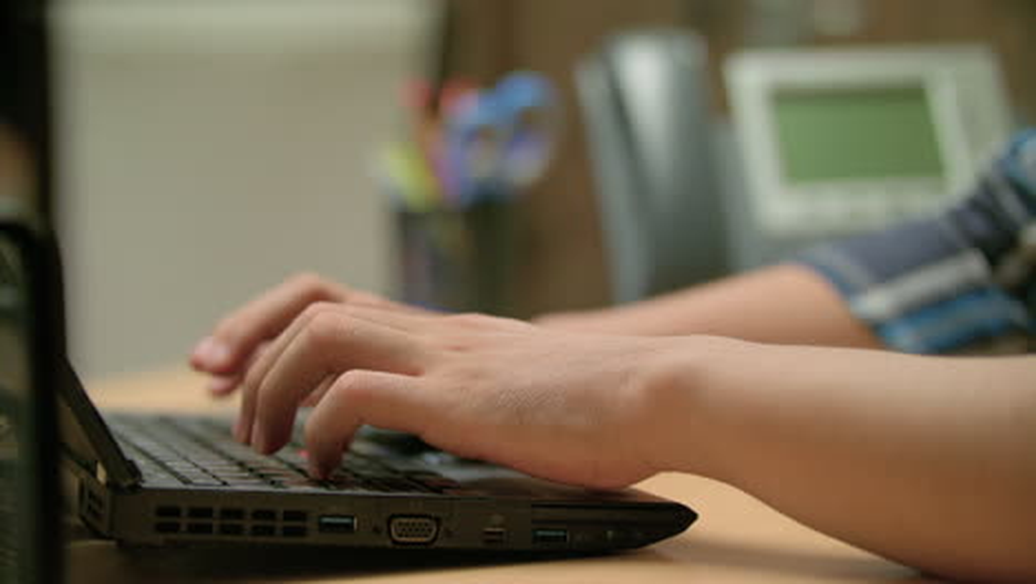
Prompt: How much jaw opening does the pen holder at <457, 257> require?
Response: about 8.7 centimetres

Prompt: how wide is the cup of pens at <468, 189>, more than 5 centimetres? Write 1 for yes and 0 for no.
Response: 1

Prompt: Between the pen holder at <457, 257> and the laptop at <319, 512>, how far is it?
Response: about 71.9 centimetres

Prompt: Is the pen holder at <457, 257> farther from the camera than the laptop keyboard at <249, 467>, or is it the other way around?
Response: the pen holder

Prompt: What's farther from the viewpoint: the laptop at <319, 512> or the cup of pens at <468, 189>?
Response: the cup of pens

